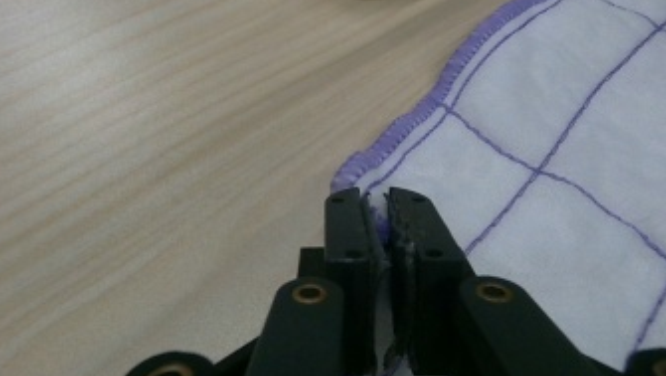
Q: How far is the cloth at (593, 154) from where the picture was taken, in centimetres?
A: 13.7
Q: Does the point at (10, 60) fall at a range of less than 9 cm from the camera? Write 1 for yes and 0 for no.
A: 0
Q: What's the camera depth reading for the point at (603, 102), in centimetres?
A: 14.8
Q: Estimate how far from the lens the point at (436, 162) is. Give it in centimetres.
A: 13.5
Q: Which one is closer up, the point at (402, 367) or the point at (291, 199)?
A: point at (402, 367)
